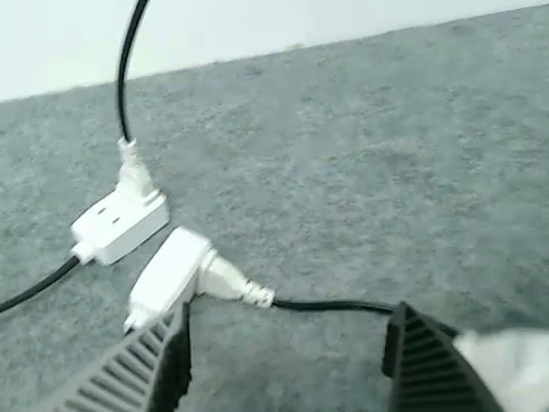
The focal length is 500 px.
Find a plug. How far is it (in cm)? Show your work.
Location: (133, 211)
Opposite edges: (101, 198), (158, 230)
Span in pixels = sqrt((158 - 101)**2 + (230 - 198)**2) = 65 px
Real span ~ 3.6 cm
Depth = focal length * real span / span in pixels = 500 * 3.6 / 65 = 27.7 cm
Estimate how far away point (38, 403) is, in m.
0.218
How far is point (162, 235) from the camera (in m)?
0.292
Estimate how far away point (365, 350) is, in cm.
23.1
